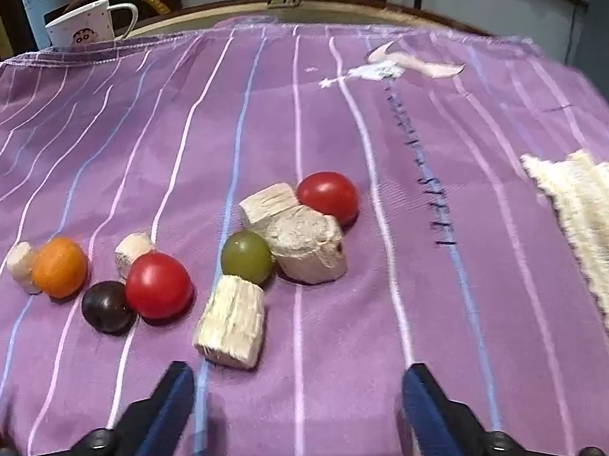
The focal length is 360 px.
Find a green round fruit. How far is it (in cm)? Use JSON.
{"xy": [245, 253], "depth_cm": 16.5}
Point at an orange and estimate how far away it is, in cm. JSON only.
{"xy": [61, 266], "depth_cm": 16.5}
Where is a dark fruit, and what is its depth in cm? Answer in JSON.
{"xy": [106, 311], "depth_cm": 15.5}
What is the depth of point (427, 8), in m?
1.09
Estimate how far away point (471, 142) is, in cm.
23.8
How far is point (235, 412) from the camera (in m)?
0.14
